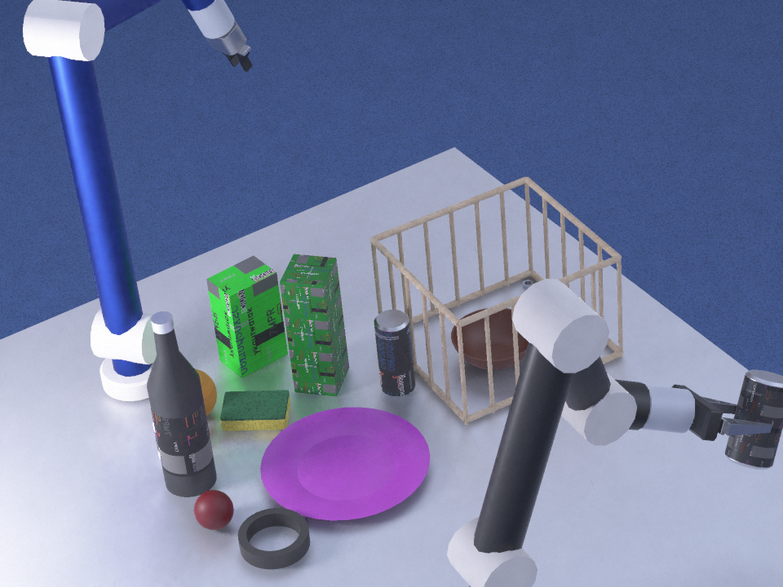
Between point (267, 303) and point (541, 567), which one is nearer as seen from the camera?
point (541, 567)

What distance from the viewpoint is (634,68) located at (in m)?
5.69

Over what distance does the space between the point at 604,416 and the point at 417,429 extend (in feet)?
1.62

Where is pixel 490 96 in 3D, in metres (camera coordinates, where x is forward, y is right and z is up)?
(5.640, 0.259, 0.516)

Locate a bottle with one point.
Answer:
(179, 415)

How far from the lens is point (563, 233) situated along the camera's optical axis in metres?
3.33

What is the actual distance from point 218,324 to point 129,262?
0.20 m

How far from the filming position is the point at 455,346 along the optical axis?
10.811 feet

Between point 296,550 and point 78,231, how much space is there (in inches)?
96.04

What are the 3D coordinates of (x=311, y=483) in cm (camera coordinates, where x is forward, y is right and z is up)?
(313.1, -11.6, -27.6)

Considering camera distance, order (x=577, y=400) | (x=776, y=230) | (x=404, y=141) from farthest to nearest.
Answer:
(x=404, y=141), (x=776, y=230), (x=577, y=400)

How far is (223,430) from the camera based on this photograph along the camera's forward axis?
324.8 centimetres

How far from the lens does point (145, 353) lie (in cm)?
327.4

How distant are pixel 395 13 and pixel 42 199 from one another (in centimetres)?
121.2

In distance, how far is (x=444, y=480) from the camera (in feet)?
10.23

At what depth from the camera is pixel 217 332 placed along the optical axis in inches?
131.67

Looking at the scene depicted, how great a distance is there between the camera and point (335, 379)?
3.27 meters
